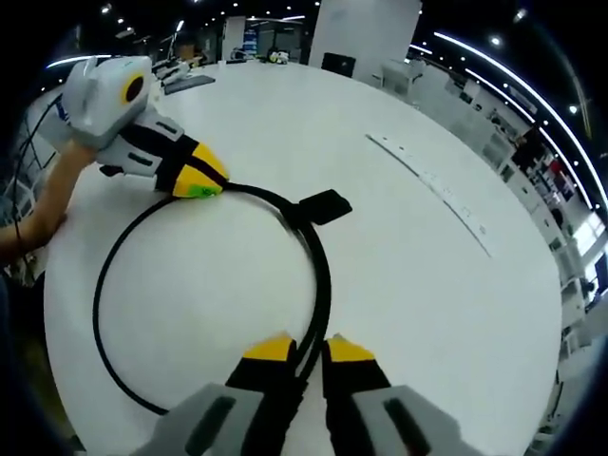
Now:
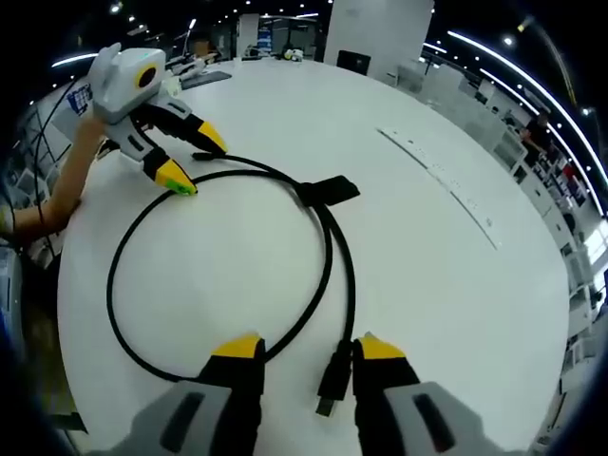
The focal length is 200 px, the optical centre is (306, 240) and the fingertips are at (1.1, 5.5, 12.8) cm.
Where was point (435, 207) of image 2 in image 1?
[429, 218]
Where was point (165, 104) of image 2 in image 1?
[154, 123]
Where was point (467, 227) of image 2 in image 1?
[462, 237]
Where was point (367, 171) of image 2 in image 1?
[357, 181]
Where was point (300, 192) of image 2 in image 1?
[286, 215]
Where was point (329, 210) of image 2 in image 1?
[315, 231]
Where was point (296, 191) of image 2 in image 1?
[282, 213]
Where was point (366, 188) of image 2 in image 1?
[357, 199]
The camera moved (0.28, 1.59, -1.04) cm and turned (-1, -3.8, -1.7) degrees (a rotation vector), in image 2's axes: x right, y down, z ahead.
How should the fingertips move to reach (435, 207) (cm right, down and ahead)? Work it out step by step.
In image 1: (429, 218)
Lens distortion: too large to triangulate
Estimated depth ≈ 21.3 cm
Right of the camera ≈ 16.3 cm
Down from the camera ≈ -4.2 cm
From the fingertips = (right, down, depth) − fingertips = (16.3, -4.2, 21.3) − (1.1, 5.5, 12.8) = (15.2, -9.7, 8.5) cm
Would the fingertips close on that exact spot? no
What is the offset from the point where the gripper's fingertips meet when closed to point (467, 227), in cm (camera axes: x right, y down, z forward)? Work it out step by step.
In image 1: (462, 237)
Lens distortion: too large to triangulate
Estimated depth ≈ 20.3 cm
Right of the camera ≈ 21.5 cm
Down from the camera ≈ -1.8 cm
From the fingertips = (right, down, depth) − fingertips = (21.5, -1.8, 20.3) − (1.1, 5.5, 12.8) = (20.4, -7.3, 7.5) cm
Would the fingertips close on that exact spot? no
